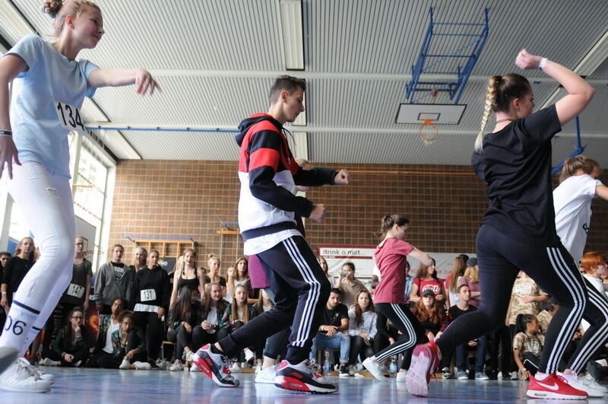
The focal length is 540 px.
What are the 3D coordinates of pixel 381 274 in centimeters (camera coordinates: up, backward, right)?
(-59, -440, 63)

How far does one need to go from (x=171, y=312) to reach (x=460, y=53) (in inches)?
233

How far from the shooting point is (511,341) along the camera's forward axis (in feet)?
21.7

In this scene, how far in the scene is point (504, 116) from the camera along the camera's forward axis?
8.39 ft

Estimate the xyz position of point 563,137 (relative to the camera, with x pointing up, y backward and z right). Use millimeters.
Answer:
(1431, -11867, 5748)

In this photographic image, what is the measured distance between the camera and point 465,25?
312 inches

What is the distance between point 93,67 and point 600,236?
14.0 m

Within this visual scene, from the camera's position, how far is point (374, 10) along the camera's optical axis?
301 inches

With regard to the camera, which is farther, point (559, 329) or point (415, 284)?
point (415, 284)

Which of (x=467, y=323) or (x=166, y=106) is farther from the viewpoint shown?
(x=166, y=106)

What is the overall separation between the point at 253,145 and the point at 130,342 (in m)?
4.75

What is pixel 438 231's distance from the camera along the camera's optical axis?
13.4 meters

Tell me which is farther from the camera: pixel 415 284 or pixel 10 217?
pixel 10 217

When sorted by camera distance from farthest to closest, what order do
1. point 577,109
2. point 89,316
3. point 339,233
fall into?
point 339,233
point 89,316
point 577,109

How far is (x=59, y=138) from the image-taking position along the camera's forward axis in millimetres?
2143

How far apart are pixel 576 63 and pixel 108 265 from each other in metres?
8.01

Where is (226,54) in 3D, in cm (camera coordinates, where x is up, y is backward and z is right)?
(244, -887, -129)

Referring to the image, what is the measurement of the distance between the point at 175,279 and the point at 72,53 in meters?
5.19

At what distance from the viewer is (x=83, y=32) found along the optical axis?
2229mm

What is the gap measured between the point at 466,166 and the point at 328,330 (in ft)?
27.7

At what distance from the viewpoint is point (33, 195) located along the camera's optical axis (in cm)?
199

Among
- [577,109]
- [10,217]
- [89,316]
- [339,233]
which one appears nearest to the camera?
[577,109]

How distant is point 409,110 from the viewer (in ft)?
34.6
